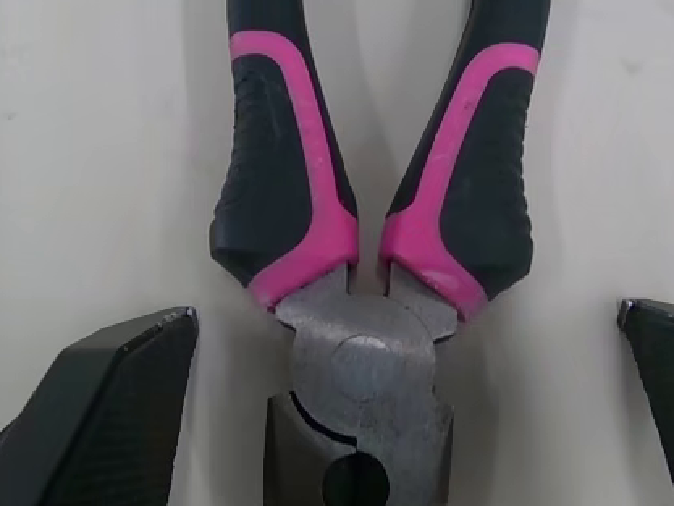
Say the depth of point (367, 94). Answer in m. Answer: ~0.111 m
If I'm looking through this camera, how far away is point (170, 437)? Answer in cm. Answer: ~8.8 cm
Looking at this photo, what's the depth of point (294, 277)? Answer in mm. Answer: ~92 mm
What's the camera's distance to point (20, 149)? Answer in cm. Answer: ~11.3 cm
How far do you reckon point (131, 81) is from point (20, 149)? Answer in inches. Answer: ~0.9 in
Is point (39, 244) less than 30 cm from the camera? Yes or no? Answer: yes
